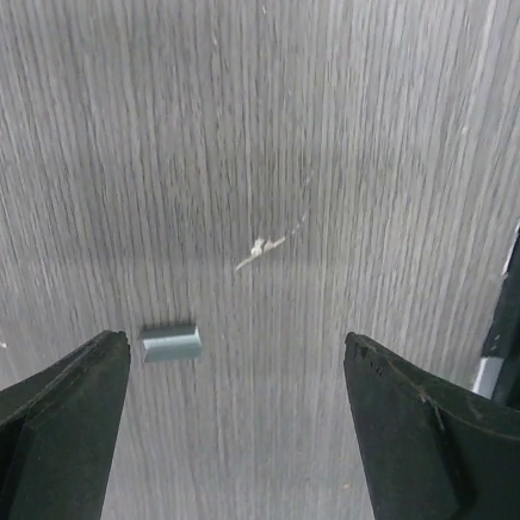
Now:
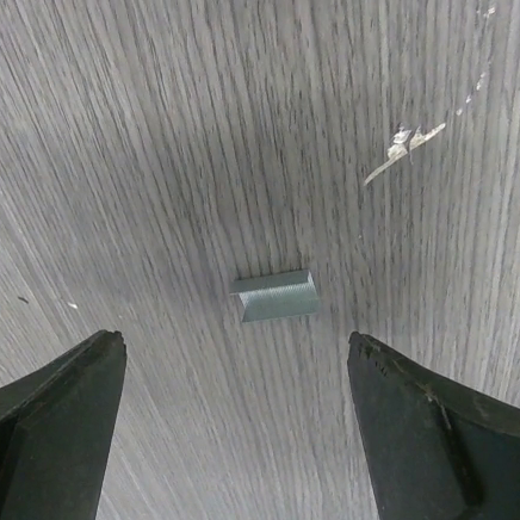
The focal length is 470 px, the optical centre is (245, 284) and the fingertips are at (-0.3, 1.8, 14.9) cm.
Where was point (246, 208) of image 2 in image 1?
[155, 279]
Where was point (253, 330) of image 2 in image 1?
[151, 370]
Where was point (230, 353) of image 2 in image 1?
[131, 388]
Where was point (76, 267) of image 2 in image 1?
[13, 313]
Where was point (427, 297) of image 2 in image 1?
[276, 349]
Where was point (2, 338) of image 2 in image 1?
out of view
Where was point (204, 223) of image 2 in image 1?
[123, 287]
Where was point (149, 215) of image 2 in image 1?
[81, 278]
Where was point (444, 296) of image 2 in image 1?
[287, 349]
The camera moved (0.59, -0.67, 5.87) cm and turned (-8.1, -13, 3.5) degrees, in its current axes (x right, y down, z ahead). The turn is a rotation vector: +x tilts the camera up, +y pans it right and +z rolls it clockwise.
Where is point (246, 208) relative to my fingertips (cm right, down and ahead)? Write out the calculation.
Match in image 1: (155, 279)
Lens distortion: small
Without the rotation = (155, 279) rotated by (8.1, 13, -3.5) degrees = (260, 215)
Parallax in x = 260 − 246 = 14 px
Pixels from centre = 260 − 245 = 15 px
Depth = (focal length × move right − pixels from centre × move ahead) ÷ parallax = (470 × 0.59 − 15 × 5.87) ÷ 14 = (277.3 − 88.05) ÷ 14 = 189.25 ÷ 14 = 13.5 cm
Right of the camera = (x − centre x) × depth ÷ focal length = (246 − 245) × 13.5 ÷ 470 = 0.0 cm
Down from the camera = (y − centre y) × depth ÷ focal length = (208 − 284) × 13.5 ÷ 470 = -2.2 cm
Offset = (right, down, depth) − fingertips = (0.0, -2.2, 13.5) − (-0.3, 1.8, 14.9) = (0.3, -4.0, -1.4) cm
Between the fingers? no
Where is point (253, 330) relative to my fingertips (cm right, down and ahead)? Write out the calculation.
Match in image 1: (151, 370)
Lens distortion: small
Without the rotation = (151, 370) rotated by (8.1, 13, -3.5) degrees = (263, 304)
Parallax in y = 304 − 330 = -26 px
Pixels from centre = 304 − 284 = 20 px
Depth = (focal length × move down − pixels from centre × move ahead) ÷ parallax = (470 × (-0.67) − 20 × 5.87) ÷ (-26) = (-314.9 − 117.4) ÷ (-26) = -432.3 ÷ (-26) = 16.6 cm
Right of the camera = (x − centre x) × depth ÷ focal length = (253 − 245) × 16.6 ÷ 470 = 0.3 cm
Down from the camera = (y − centre y) × depth ÷ focal length = (330 − 284) × 16.6 ÷ 470 = 1.6 cm
Offset = (right, down, depth) − fingertips = (0.3, 1.6, 16.6) − (-0.3, 1.8, 14.9) = (0.6, -0.2, 1.7) cm
Between the fingers? maybe
